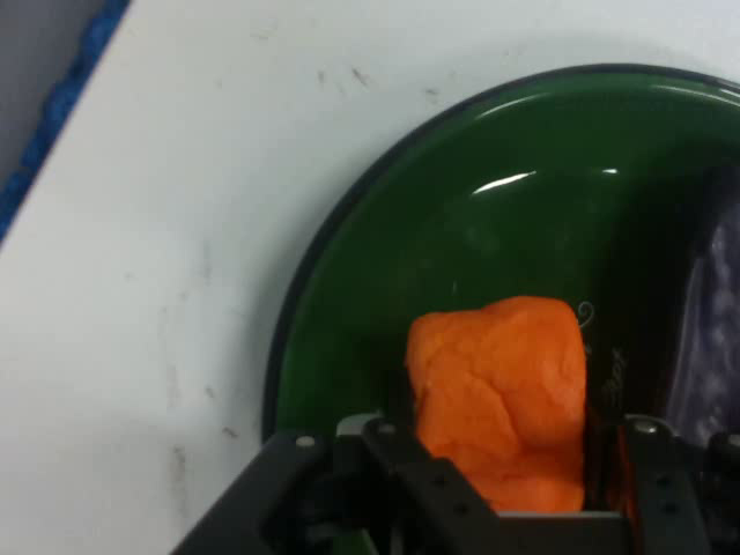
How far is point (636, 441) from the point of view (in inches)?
4.96

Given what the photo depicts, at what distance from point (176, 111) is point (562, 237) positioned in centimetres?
14.7

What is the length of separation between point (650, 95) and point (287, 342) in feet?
0.481

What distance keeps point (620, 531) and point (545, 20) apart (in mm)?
210

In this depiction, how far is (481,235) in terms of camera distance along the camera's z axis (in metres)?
0.250

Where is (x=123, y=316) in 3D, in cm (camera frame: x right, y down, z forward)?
(-8.8, 1.4, 25.0)

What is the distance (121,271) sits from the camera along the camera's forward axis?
251mm

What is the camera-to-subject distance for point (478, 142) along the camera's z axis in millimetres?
237

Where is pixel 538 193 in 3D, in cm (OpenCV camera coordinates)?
(6.0, -3.0, 25.1)

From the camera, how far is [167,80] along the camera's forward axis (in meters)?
0.257

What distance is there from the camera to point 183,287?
251mm

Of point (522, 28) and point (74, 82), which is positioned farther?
point (74, 82)

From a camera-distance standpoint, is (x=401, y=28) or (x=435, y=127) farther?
(x=401, y=28)

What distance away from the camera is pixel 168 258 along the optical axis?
0.252 metres

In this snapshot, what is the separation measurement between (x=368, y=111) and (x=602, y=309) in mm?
111

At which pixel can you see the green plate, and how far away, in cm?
[348,300], 23.8 cm

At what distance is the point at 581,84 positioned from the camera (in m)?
0.234

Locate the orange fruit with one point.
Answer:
(498, 393)

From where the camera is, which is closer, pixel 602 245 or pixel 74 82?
pixel 602 245
